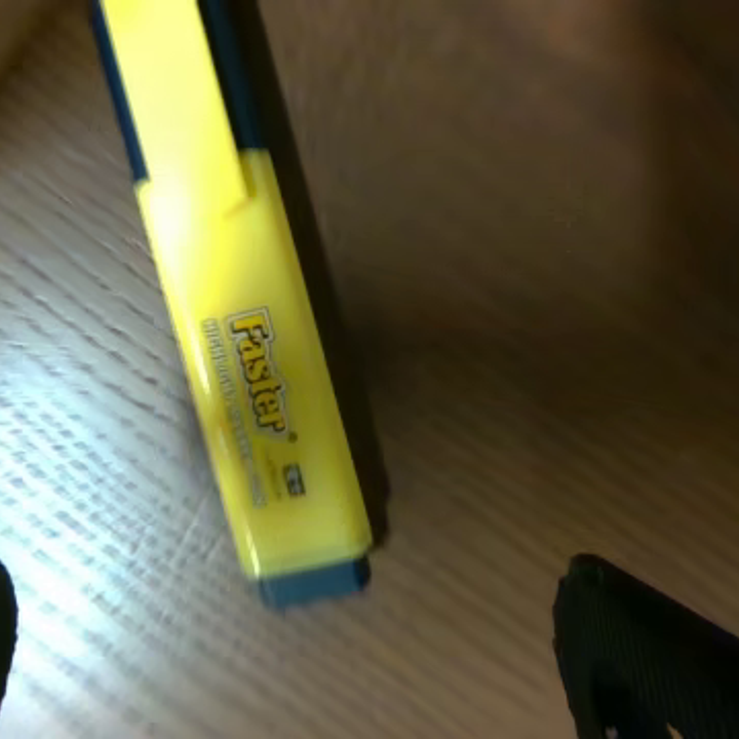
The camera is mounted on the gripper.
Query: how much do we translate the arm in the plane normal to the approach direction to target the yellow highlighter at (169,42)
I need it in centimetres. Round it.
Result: Left 2 centimetres, up 7 centimetres
